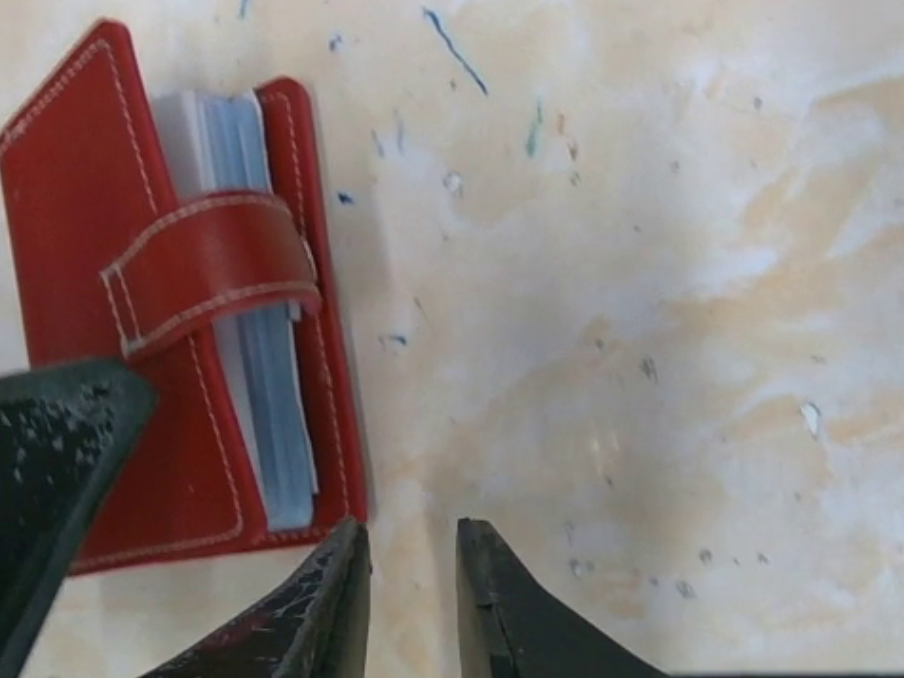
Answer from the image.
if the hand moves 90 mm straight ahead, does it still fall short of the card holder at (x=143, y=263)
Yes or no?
no
